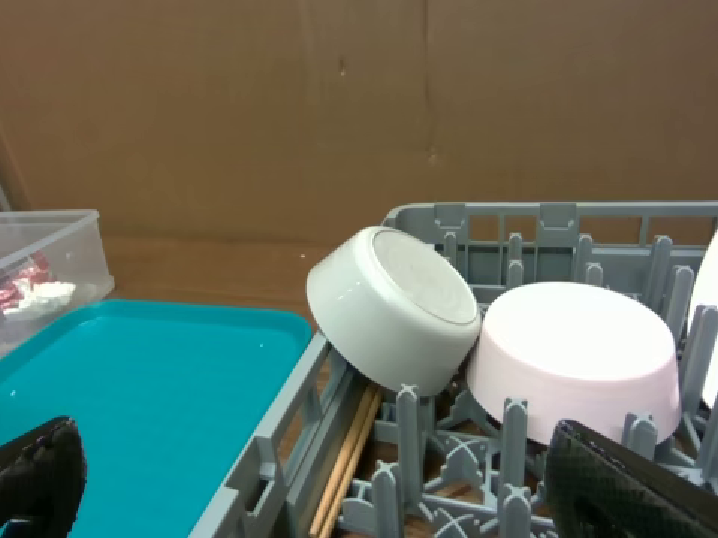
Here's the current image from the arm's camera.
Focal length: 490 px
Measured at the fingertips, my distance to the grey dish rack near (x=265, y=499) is 13.7 centimeters.
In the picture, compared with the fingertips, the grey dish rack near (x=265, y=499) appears lower.
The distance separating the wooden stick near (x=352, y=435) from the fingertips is 22.1 centimeters.
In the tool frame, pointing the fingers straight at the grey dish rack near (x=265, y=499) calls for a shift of 2.1 centimeters left and 11.0 centimeters down.
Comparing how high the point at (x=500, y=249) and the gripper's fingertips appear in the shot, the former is higher.
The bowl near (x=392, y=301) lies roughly 17.8 centimeters from the fingertips.
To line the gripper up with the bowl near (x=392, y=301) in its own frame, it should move 4.3 centimeters right and 5.6 centimeters down.
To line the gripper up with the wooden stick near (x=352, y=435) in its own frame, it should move 2.4 centimeters right and 15.0 centimeters down.
